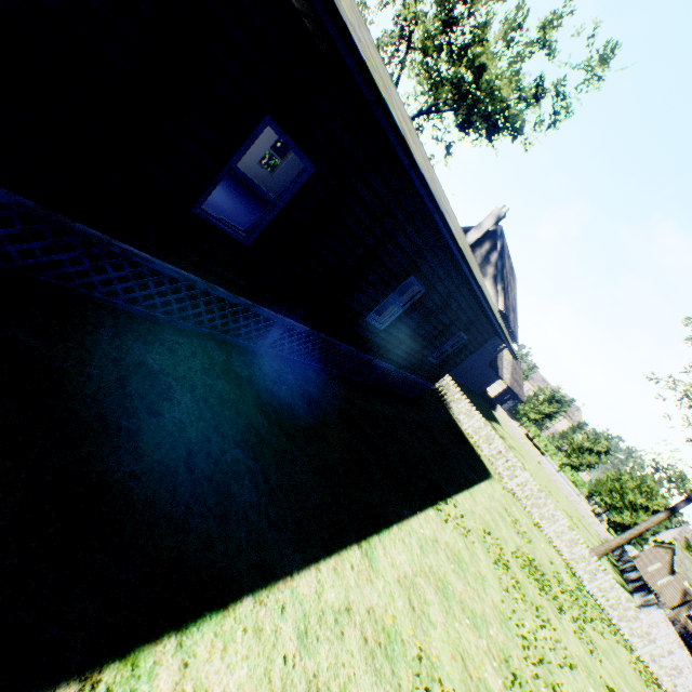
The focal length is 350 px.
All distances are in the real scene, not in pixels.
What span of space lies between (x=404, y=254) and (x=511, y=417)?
216 ft

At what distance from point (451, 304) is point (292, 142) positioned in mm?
7285

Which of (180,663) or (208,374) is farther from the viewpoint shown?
(208,374)

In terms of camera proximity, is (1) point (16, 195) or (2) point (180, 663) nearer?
(2) point (180, 663)

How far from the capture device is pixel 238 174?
4.70 metres

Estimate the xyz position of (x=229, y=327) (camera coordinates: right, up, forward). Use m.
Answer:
(-2.29, 0.37, 6.82)

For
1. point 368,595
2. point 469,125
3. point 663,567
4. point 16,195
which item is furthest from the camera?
point 663,567

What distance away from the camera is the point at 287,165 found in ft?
50.4

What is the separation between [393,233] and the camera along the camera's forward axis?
6.98 m

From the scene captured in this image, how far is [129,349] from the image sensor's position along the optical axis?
491cm

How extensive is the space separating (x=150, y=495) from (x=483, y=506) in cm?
1213

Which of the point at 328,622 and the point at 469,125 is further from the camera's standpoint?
the point at 469,125

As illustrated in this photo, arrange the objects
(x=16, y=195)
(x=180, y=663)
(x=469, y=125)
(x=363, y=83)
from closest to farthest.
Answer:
(x=180, y=663) < (x=363, y=83) < (x=16, y=195) < (x=469, y=125)

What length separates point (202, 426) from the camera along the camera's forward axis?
496 cm

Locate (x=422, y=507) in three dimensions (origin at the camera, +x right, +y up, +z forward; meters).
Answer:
(1.90, -4.02, 8.60)

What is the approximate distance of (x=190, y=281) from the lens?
17.7ft

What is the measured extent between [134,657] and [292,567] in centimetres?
202

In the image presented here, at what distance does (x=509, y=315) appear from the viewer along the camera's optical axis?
97.5 ft

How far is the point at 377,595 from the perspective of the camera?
529cm

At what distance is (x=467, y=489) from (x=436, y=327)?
612 centimetres

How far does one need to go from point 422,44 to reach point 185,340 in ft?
99.6

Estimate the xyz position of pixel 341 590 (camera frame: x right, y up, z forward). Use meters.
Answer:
(-0.07, -3.40, 4.80)

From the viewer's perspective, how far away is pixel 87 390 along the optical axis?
3.99m
